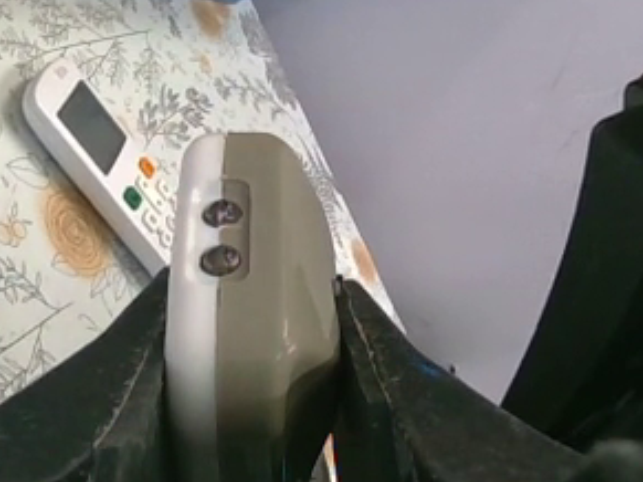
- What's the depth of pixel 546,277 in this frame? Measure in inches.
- 29.9 in
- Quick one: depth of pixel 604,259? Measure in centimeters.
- 15.6 cm
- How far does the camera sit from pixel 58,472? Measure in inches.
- 2.7 in
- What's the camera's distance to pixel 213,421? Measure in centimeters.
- 9.9 cm
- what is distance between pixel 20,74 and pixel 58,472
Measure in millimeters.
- 353 mm
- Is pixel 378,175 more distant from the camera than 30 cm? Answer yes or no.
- yes
